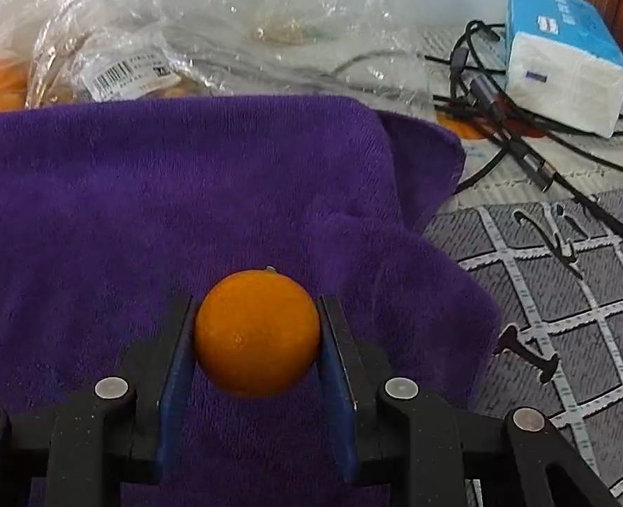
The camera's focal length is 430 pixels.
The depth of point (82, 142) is 7.7 in.
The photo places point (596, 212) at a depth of 8.2 in.
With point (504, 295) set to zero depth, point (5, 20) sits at 1.9 in.
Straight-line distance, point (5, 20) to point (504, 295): 14.1 in.
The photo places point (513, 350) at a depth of 6.2 in.
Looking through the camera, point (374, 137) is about 7.1 in away.
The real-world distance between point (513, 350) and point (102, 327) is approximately 6.5 in.
